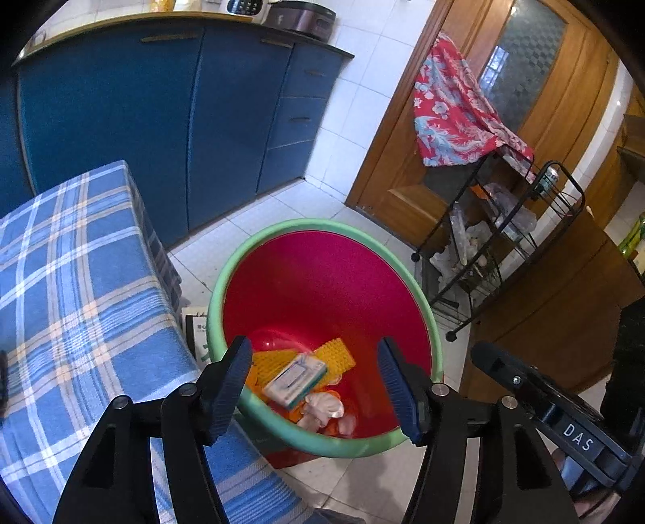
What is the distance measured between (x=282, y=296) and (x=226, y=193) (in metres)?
0.721

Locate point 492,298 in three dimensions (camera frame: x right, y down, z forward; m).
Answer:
(0.793, 0.103, 0.919)

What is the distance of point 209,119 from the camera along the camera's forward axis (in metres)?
0.587

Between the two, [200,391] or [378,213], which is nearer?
[200,391]

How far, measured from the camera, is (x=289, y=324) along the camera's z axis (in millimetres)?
423

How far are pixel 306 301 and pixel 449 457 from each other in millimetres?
334

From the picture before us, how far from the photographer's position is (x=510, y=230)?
63.6 centimetres

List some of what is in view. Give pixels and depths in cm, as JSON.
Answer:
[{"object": "small box", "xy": [296, 379], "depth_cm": 33.4}]

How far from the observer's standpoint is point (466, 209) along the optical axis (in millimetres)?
974

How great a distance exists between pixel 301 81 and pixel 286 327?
932 millimetres

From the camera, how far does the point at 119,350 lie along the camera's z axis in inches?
4.80

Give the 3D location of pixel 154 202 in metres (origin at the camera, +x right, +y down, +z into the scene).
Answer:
(-0.491, -0.221, 0.614)

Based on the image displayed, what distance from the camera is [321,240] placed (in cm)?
30.0

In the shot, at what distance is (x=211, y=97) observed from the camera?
0.530m

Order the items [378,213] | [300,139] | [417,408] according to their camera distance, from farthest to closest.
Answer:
1. [378,213]
2. [300,139]
3. [417,408]

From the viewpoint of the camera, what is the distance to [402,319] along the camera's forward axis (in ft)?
1.009

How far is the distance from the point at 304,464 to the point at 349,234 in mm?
608

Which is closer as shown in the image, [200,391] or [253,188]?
[200,391]
